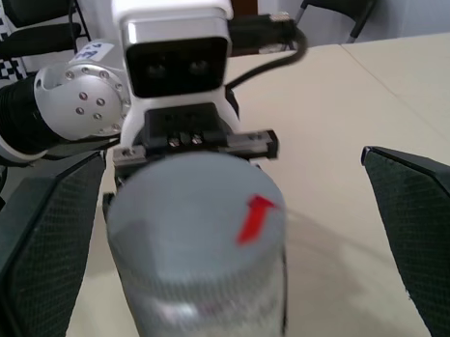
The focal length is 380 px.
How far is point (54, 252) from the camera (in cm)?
6.9
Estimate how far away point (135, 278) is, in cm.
9.4
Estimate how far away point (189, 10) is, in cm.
15.2
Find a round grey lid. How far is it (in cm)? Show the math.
Position in the image: (195, 217)
Edge pixels: (107, 222), (284, 213)
Size in the image = √((284 - 107)² + (222 - 213)²) = 177 px
Physical size ≈ 4.9 cm
Distance from the camera = focal length × physical size / size in the image = 380 × 4.9 / 177 = 10.5 cm
